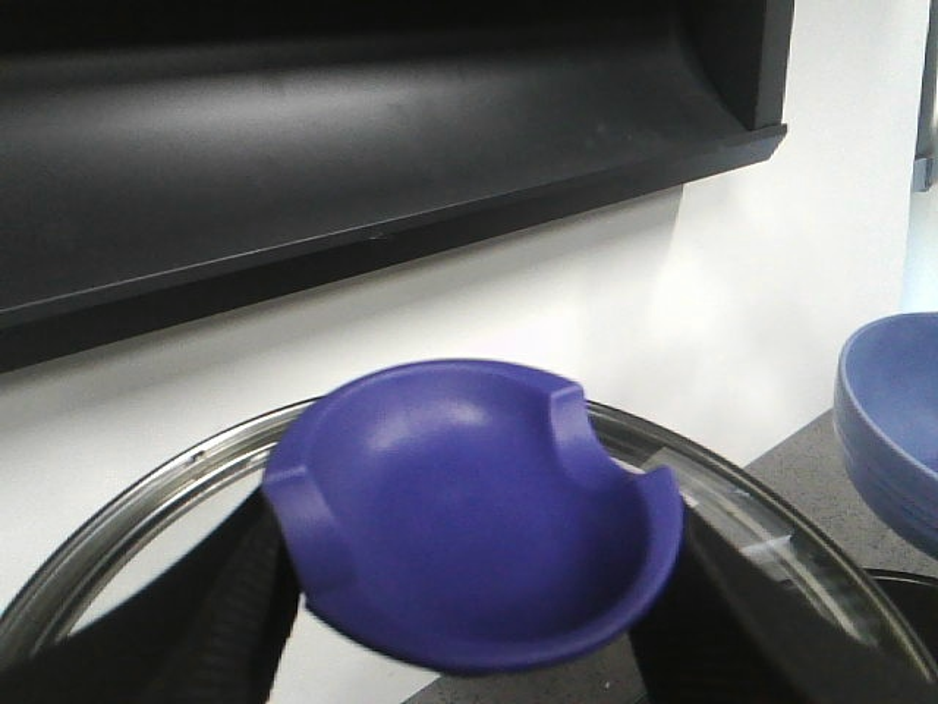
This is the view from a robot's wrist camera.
The true width of the blue knob is 5.7 cm.
